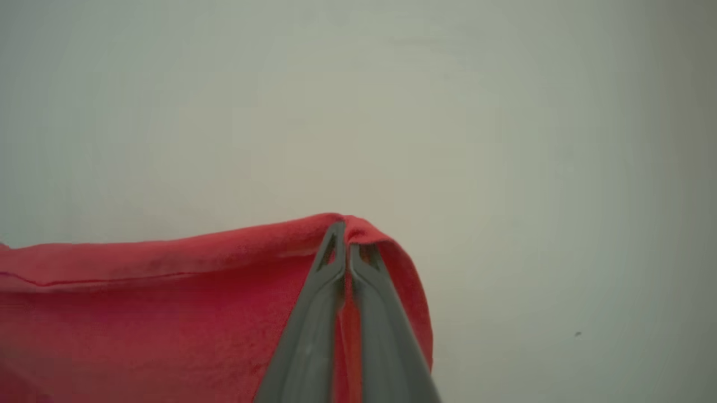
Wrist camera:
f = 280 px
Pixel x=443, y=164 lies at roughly 0.285 m from the camera.
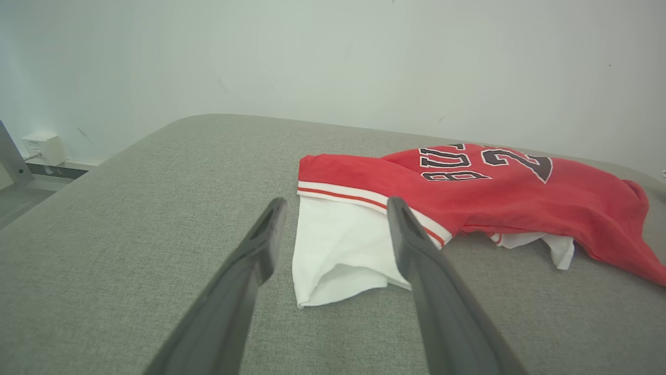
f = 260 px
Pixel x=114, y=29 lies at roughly 0.583 m from the camera.
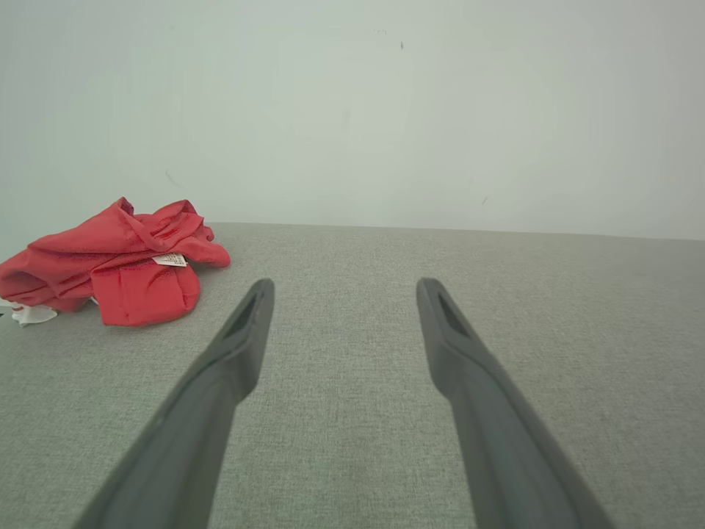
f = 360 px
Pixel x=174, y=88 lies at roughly 0.582 m from the camera.
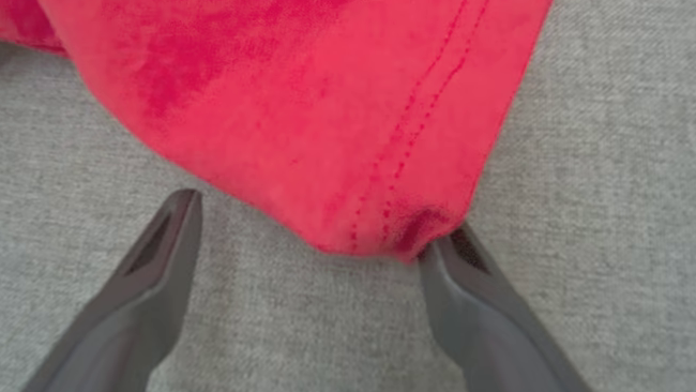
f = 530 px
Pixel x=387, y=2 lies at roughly 0.119 m from the camera.
